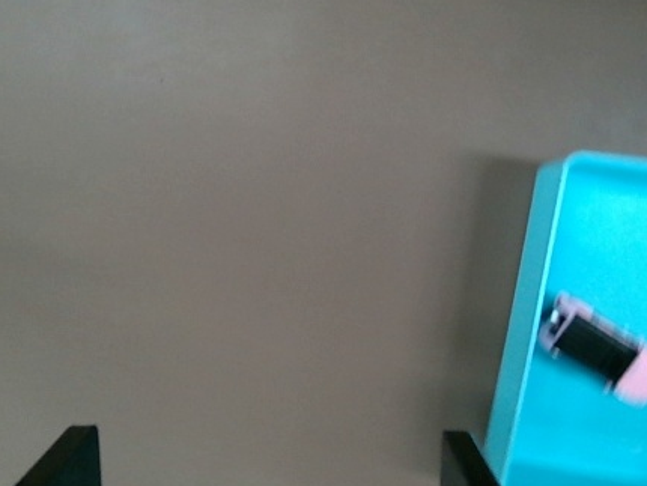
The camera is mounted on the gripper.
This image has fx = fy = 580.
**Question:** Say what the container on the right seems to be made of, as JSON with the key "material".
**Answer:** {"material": "plastic"}

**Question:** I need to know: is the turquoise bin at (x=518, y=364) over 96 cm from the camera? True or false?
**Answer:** false

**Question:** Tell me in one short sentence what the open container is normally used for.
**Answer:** It is normally used for holding or storing small items.

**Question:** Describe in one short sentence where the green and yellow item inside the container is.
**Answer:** The item inside the container is pink and black, not green and yellow, and it lies at the right edge of the view.

